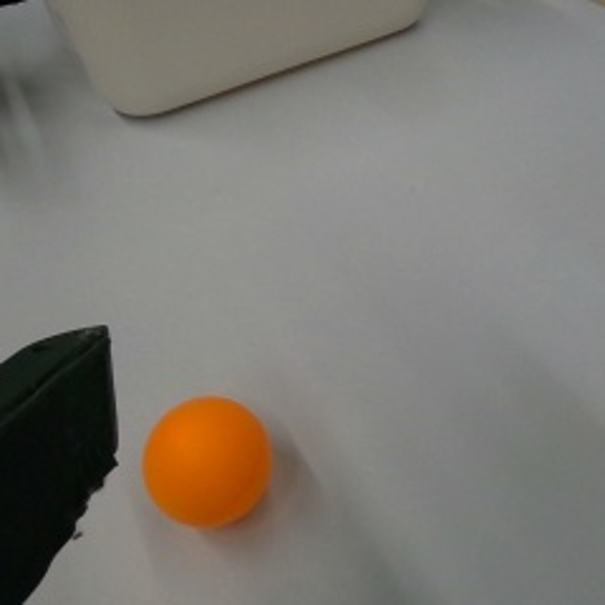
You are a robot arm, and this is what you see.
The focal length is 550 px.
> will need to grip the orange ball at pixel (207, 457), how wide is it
Approximately 0.038 meters.
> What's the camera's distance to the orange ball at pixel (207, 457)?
Roughly 0.161 meters from the viewpoint.
